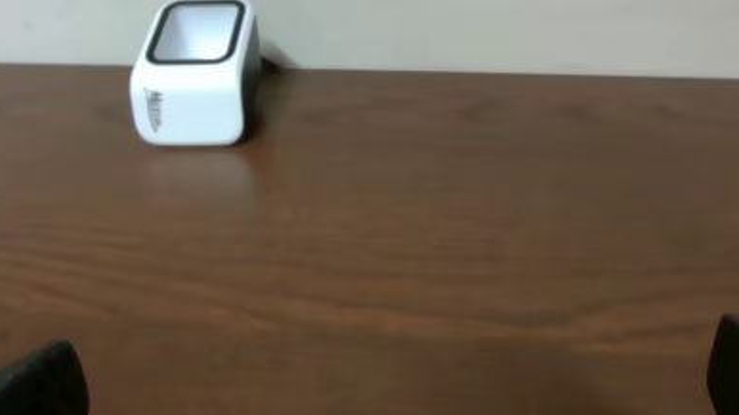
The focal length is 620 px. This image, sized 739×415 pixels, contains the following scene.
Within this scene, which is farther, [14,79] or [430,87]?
[14,79]

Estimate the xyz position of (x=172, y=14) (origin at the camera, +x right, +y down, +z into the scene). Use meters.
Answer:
(-0.166, -0.163, 0.514)

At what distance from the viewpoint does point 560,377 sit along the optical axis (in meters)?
0.30

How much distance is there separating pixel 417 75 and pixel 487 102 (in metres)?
0.09

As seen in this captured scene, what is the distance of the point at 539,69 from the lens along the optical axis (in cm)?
58.6

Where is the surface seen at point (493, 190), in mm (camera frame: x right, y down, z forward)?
(87, -13, 431)

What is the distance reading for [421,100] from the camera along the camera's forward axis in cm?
55.2

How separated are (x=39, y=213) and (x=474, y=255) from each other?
0.976 feet

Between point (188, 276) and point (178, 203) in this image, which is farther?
point (178, 203)

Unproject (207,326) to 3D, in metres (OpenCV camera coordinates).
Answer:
(-0.087, 0.063, 0.340)

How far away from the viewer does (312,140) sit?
1.632 feet

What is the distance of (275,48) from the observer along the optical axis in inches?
24.09

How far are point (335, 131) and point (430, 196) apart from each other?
0.12 m

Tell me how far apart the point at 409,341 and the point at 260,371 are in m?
0.08

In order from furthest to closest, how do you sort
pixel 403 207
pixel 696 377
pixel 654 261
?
1. pixel 403 207
2. pixel 654 261
3. pixel 696 377

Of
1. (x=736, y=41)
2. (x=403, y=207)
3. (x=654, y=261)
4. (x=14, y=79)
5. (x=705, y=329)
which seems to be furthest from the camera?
(x=14, y=79)

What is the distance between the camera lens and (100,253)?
0.39m

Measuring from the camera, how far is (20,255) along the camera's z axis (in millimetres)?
395

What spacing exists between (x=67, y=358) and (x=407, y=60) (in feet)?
1.76

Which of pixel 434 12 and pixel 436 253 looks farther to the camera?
pixel 434 12

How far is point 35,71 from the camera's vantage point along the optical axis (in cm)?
63.9

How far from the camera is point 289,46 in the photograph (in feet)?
2.00

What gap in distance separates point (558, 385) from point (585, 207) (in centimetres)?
15.0
